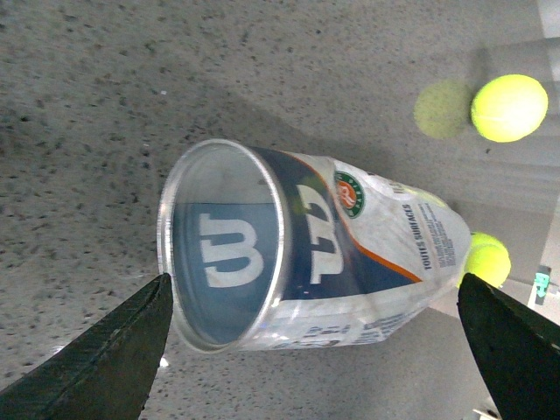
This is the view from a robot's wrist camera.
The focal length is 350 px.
(1) Trading the positions of the ball at [508, 108] and the can at [289, 249], which of them, the ball at [508, 108] or the can at [289, 249], moves to the left?
Solution: the ball
(2) With the photo rotated by one half turn, is the can at [289, 249] to the right or left of the ball at [508, 108]?
Solution: right
